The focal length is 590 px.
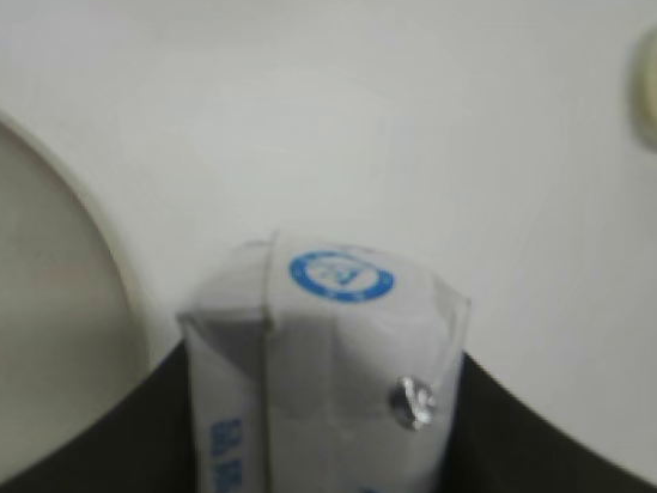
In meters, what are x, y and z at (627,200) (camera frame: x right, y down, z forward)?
(0.115, -0.018, 0.229)

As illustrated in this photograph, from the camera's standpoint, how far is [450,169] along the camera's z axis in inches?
8.80

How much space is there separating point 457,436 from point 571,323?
166 mm

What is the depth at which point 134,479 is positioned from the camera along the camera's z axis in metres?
0.065

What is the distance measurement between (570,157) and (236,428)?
0.192 metres

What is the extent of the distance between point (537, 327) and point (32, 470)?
19.2 cm

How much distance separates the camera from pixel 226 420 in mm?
80

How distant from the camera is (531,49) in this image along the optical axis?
23.0 centimetres

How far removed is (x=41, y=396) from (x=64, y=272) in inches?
1.62

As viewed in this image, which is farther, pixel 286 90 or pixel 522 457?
pixel 286 90

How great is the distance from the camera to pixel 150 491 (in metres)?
0.062

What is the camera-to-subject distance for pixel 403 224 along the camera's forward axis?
221mm

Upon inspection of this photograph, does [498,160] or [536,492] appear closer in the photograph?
[536,492]

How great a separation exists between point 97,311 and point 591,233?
183 millimetres

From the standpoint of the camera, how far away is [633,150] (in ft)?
0.757

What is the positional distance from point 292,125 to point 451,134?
6.1 cm

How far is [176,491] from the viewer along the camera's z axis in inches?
2.77

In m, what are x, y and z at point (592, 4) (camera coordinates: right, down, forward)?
(0.105, -0.096, 0.233)

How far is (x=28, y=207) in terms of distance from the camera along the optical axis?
201mm

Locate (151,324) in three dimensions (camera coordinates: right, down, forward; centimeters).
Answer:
(-6.2, 2.7, 20.6)

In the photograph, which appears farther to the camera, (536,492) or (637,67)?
(637,67)
